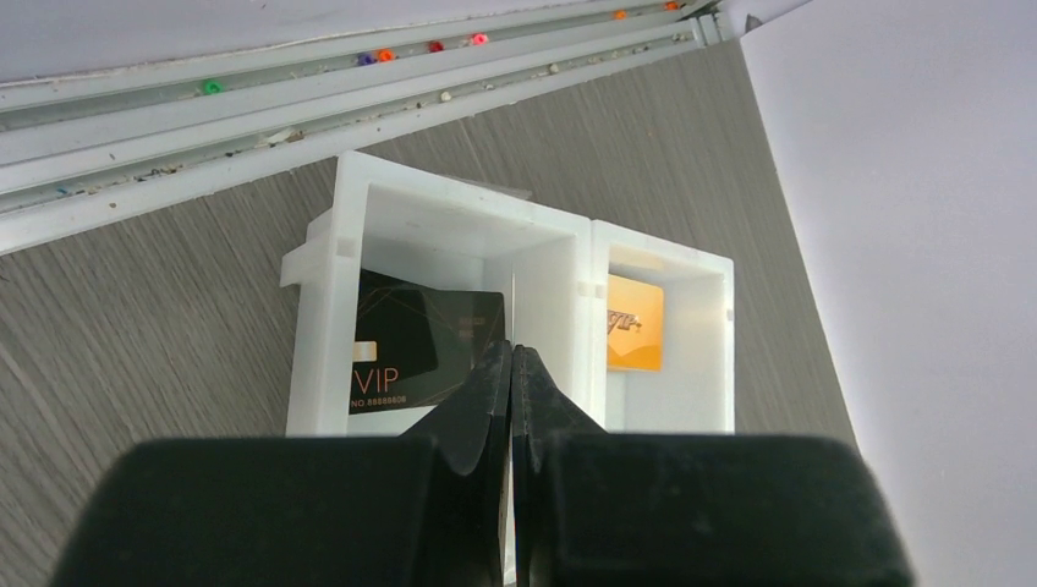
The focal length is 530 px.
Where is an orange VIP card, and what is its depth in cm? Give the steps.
Pixel: (635, 299)
Endpoints: (635, 281), (635, 368)
Size in pixels = 368 - 281 = 87 px
Physical size: about 5.3 cm
Depth = focal length * physical size / size in pixels = 530 * 5.3 / 87 = 32.3 cm
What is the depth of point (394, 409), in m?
0.234
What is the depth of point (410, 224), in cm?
23.6
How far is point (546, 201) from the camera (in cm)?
33.8
